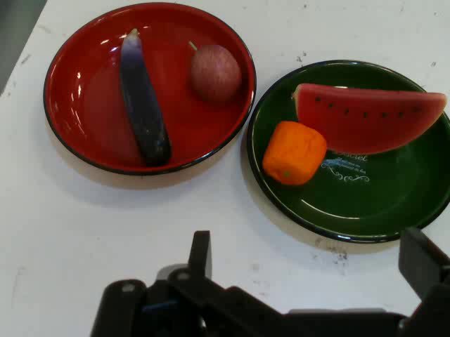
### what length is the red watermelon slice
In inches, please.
5.4 in

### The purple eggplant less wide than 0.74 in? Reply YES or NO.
NO

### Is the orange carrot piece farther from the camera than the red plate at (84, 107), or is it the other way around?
the red plate

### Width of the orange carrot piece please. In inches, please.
2.2 in

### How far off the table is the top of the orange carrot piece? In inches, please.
2.4 in

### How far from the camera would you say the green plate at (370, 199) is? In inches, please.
18.2 in

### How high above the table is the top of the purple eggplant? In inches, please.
1.8 in

